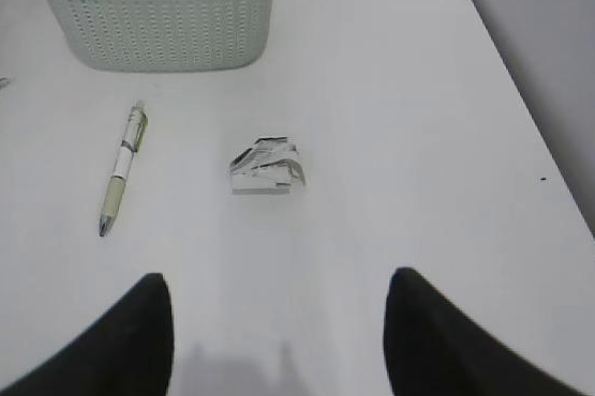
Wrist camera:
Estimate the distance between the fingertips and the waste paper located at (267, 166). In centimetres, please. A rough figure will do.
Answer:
Approx. 31 cm.
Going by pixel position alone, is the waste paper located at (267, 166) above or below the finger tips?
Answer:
Above.
